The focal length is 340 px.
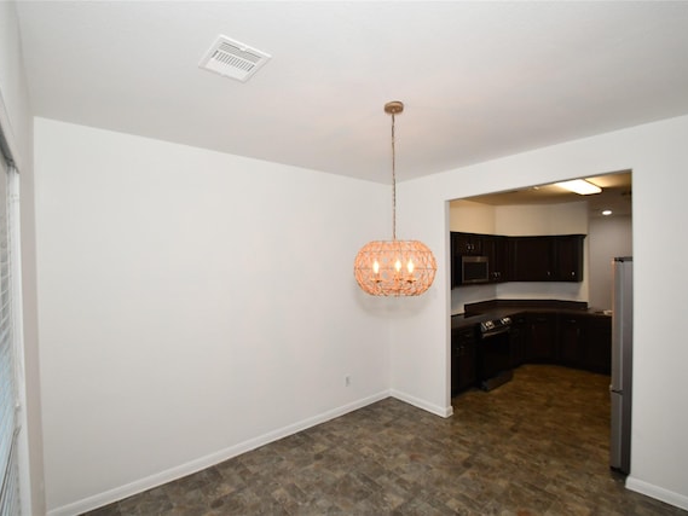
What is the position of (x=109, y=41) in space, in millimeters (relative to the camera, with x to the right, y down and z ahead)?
(-1085, -1004, 1596)

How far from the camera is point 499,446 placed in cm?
327

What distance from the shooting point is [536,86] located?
198 cm

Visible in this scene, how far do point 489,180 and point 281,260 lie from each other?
2.35 m

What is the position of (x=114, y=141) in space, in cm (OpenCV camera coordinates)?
(-178, -90, 267)

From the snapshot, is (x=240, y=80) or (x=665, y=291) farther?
(x=665, y=291)

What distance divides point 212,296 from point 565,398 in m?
4.57

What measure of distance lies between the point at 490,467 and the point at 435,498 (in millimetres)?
678

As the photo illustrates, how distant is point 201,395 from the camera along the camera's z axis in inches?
120

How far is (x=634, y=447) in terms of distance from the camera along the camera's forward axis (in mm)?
2612

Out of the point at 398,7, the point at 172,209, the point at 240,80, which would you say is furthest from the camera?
the point at 172,209

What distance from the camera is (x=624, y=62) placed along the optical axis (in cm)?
174

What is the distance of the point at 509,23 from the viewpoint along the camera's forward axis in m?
1.45

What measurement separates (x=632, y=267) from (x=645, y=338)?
22.6 inches

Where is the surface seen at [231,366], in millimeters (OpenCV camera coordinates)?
(-1063, 1031, 3234)

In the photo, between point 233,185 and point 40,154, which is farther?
point 233,185

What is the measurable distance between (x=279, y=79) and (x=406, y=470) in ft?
10.5

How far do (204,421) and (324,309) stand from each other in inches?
63.3

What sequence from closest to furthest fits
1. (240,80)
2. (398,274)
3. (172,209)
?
1. (240,80)
2. (398,274)
3. (172,209)

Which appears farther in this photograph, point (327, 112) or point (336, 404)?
point (336, 404)

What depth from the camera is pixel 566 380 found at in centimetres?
506

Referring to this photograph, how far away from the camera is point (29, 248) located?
6.75ft

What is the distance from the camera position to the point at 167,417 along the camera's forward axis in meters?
2.89
